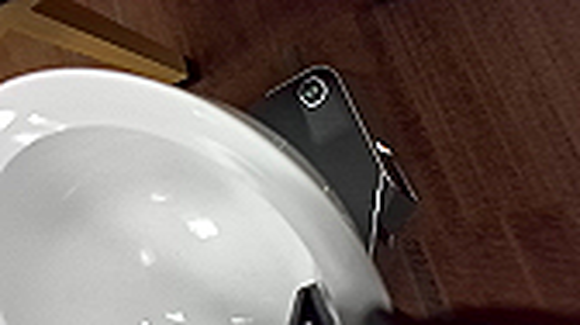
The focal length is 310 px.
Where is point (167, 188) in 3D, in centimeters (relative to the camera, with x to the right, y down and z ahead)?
(-6.8, 1.5, 17.4)

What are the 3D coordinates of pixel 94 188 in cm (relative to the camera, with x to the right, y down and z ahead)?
(-10.8, 1.4, 17.3)

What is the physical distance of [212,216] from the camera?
0.18m

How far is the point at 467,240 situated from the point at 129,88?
0.80 m

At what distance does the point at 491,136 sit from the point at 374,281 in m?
0.72

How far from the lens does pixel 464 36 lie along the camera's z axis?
2.403 ft

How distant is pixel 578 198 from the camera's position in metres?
0.65

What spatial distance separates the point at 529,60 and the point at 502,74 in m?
0.06

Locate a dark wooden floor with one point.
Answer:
(485, 105)

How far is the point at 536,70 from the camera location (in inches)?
26.71

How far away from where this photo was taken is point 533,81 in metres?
0.68

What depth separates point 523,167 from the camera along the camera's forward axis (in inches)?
27.08

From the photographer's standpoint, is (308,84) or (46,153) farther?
(308,84)

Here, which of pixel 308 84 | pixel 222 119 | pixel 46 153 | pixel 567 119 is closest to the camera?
pixel 222 119

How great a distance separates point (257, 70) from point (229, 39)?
15.7 cm

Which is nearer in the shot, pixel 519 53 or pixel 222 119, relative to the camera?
pixel 222 119

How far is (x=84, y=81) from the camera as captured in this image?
0.456 ft

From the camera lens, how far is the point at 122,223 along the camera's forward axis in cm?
17.2

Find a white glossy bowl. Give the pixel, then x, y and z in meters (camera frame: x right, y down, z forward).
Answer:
(146, 216), at (-0.080, 0.030, 0.174)
